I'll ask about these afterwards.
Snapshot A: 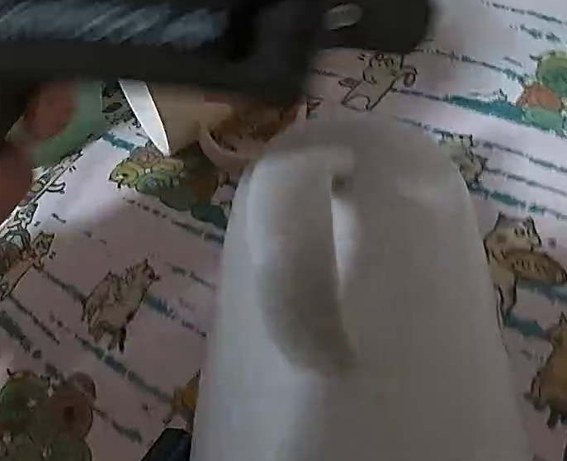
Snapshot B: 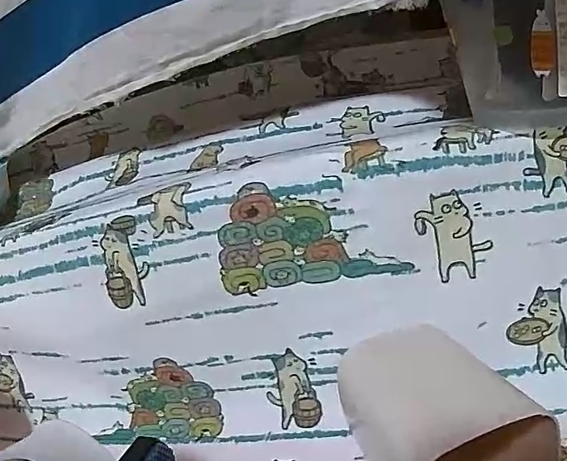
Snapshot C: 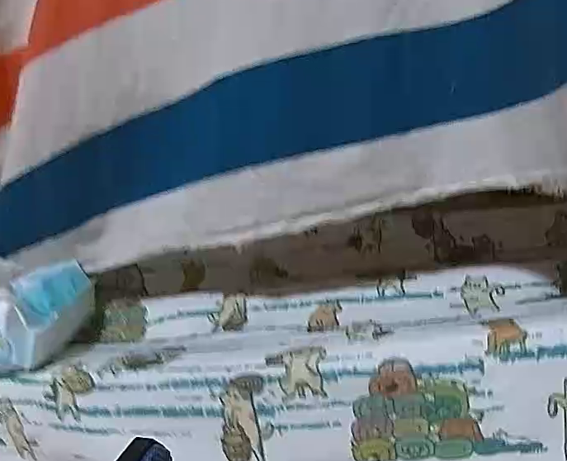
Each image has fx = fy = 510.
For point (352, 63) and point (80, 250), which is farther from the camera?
Point (80, 250)
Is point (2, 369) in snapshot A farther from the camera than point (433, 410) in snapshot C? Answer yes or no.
No
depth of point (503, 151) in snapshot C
285 mm
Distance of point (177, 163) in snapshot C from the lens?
359 mm
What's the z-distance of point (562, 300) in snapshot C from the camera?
295 mm
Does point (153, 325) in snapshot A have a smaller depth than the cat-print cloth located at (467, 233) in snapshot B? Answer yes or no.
Yes
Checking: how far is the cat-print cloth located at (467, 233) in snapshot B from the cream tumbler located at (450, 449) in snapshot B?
143 mm
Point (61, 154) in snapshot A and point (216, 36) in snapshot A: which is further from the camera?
Point (61, 154) in snapshot A
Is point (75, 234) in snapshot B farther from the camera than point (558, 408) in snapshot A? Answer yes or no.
Yes
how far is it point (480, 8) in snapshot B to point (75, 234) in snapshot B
274 mm
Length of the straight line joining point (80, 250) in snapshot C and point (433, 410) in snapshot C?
317 mm
